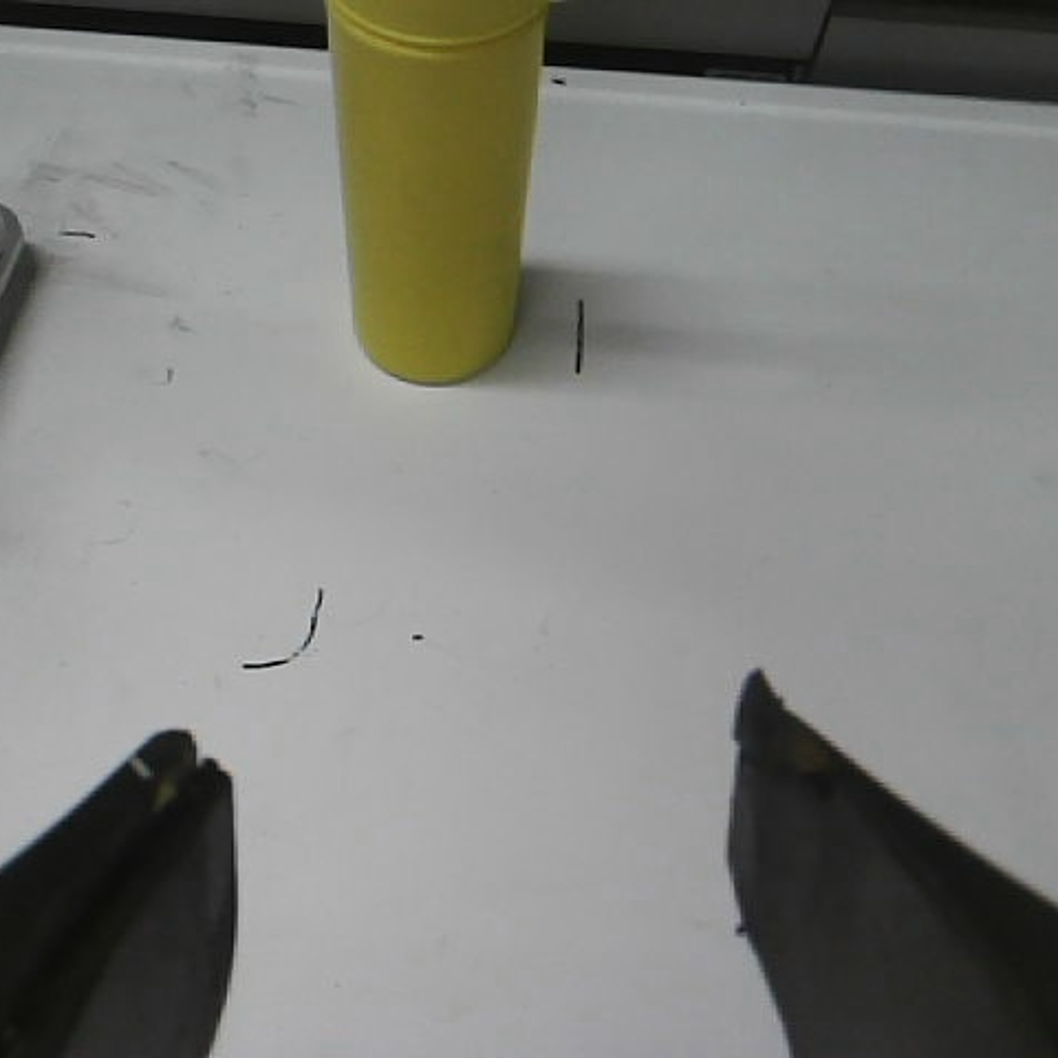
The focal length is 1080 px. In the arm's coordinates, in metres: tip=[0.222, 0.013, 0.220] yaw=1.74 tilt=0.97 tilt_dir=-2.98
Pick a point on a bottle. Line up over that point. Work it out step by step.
Bottle: pixel (433, 76)
Where the gripper would land: below the image
Offset right in the image ≈ -0.007 m
Offset up in the image ≈ 0.215 m
Image right, in the arm's axes = (cos(yaw), sin(yaw)) = (cos(1.74), sin(1.74)) = (-0.168, 0.986)
Image up, in the arm's axes = (-sin(yaw), cos(yaw)) = (-0.986, -0.168)
Move = offset right × image right + offset up × image up = -0.007 × (-0.168, 0.986) + 0.215 × (-0.986, -0.168) = (-0.211, -0.043) m
New position = tip + move = (0.222, 0.013) + (-0.211, -0.043) = (0.011, -0.030) m
Length of the move = √((-0.211)² + (-0.043)²) = 0.215 m
Lined up before the move (within 0.02 m)? 0.215 ≥ 0.02, so no
